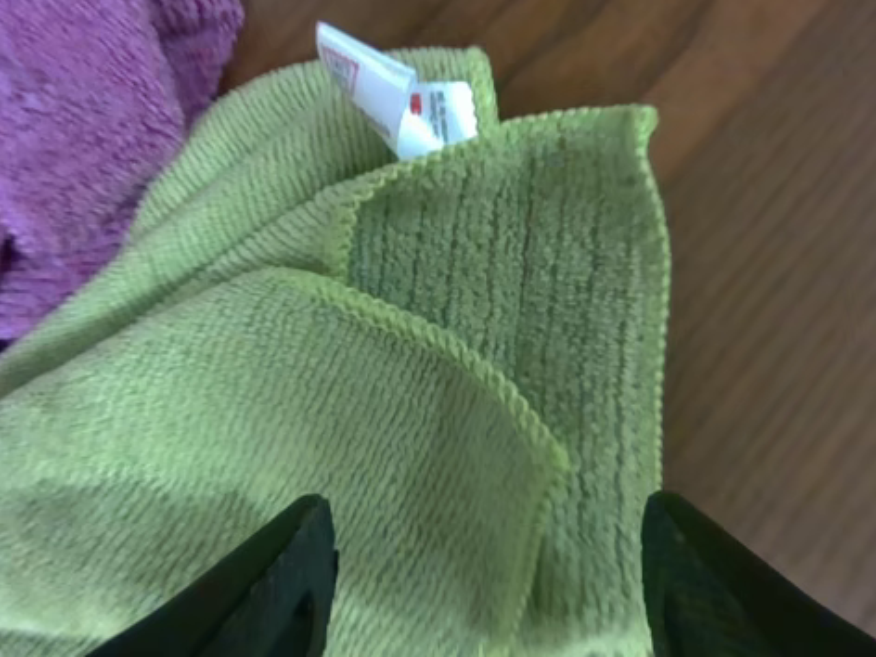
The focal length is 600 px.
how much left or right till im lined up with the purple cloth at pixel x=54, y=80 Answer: 8.5 cm to the left
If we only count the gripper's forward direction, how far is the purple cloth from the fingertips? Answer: 5.6 cm
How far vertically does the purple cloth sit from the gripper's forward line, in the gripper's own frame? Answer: 6.5 cm up
